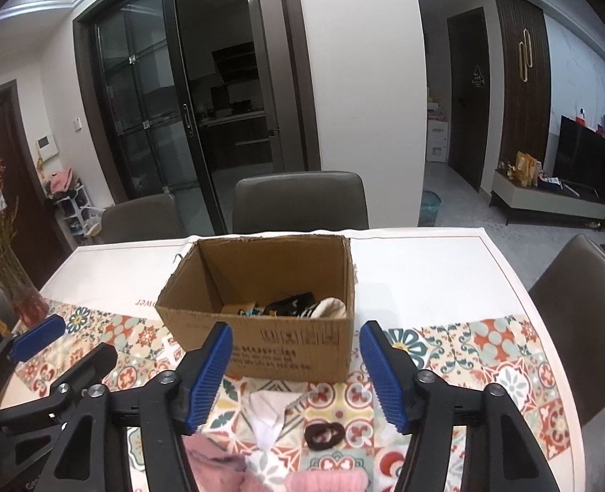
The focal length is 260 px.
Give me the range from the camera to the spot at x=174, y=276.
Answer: Approximately 0.313 m.
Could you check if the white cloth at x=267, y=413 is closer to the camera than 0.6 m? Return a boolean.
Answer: True
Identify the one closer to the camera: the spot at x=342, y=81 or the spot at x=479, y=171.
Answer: The spot at x=342, y=81.
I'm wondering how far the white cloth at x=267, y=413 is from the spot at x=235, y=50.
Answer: Approximately 3.676 m.
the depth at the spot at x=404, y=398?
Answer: Approximately 0.070 m.
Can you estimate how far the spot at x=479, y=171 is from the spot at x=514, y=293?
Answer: Approximately 2.549 m.
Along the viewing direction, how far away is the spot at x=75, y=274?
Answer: Approximately 0.616 m.
